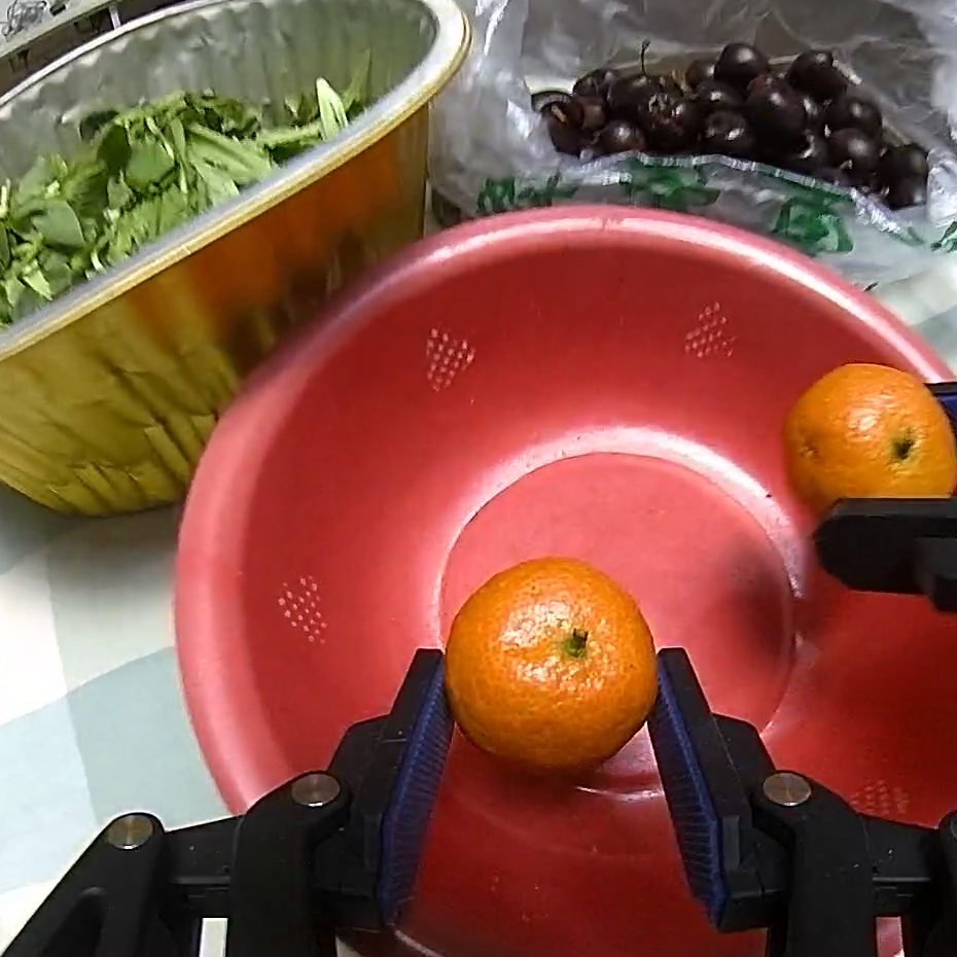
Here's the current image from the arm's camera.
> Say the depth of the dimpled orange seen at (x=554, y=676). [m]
0.098 m
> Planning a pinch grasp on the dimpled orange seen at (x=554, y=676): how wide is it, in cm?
3.7 cm
